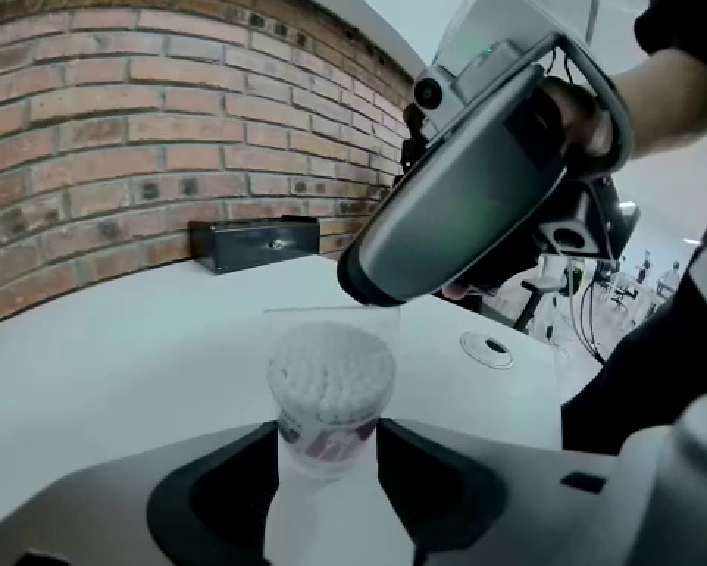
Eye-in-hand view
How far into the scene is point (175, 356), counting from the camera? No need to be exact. Around 16cm.
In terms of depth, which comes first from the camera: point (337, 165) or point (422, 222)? Point (422, 222).
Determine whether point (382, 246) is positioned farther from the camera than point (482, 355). No.
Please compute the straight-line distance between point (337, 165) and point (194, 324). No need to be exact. Around 63cm.
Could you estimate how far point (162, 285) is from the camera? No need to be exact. Around 28cm.
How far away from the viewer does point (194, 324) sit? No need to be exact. Around 21cm.
